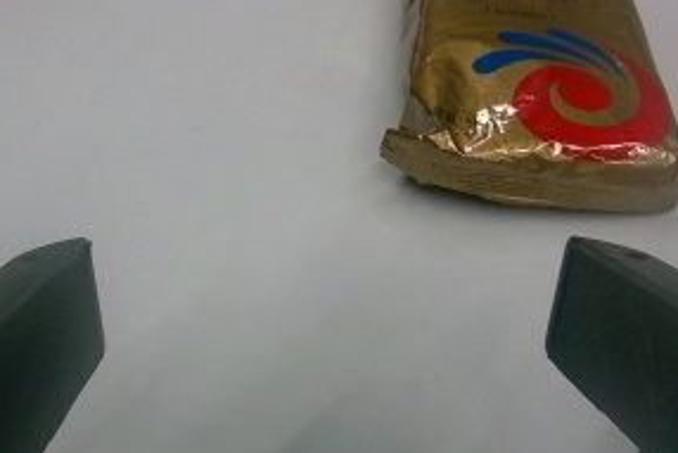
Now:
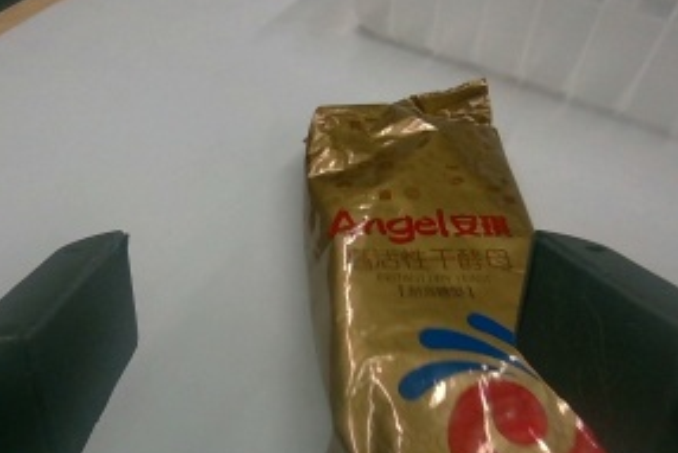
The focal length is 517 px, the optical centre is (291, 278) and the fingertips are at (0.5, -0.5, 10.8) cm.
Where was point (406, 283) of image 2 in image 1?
[492, 6]
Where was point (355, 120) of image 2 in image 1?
out of view
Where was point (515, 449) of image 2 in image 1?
[576, 112]
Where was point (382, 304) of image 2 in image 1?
[467, 14]
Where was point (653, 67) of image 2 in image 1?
out of view
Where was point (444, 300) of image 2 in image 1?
[527, 18]
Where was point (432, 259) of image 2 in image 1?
out of view
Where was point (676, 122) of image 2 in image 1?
out of view
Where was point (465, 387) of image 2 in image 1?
[536, 68]
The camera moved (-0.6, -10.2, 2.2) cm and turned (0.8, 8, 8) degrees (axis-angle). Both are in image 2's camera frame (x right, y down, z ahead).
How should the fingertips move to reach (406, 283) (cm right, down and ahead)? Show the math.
Match in image 1: (492, 6)
Lens distortion: small
Without the rotation = (492, 6) rotated by (-0.8, -8, -8) degrees = (375, 6)
Parallax in y = 6 - 283 = -277 px
Pixels from centre = 6 - 278 = -272 px
Depth = (focal length · move down - pixels from centre · move ahead) / parallax = (517 · (-10.2) - (-272) · 2.2) / (-277) = (-5273.4 - (-598.4)) / (-277) = -4675 / (-277) = 16.9 cm
Right of the camera = (x - centre x) · depth / focal length = (406 - 291) · 16.9 / 517 = 3.8 cm
Down from the camera = (y - centre y) · depth / focal length = (283 - 278) · 16.9 / 517 = 0.2 cm
Offset = (right, down, depth) - fingertips = (3.8, 0.2, 16.9) - (0.5, -0.5, 10.8) = (3.3, 0.7, 6.1) cm
Between the fingers? no
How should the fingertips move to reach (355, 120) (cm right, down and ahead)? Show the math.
Match in image 1: out of view, so can't triangulate
Estimated depth ≈ 21.9 cm
Right of the camera = (x - centre x) · depth / focal length = (355 - 291) · 21.9 / 517 = 2.7 cm
Down from the camera = (y - centre y) · depth / focal length = (120 - 278) · 21.9 / 517 = -6.7 cm
Offset = (right, down, depth) - fingertips = (2.7, -6.7, 21.9) - (0.5, -0.5, 10.8) = (2.2, -6.2, 11.1) cm
Between the fingers? no
